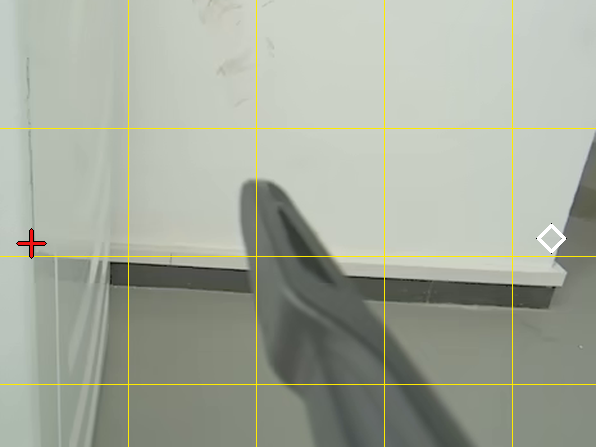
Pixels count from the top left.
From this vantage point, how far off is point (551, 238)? 111.5 cm
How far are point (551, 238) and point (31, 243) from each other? 96.4 cm
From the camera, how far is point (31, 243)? 29.0 cm
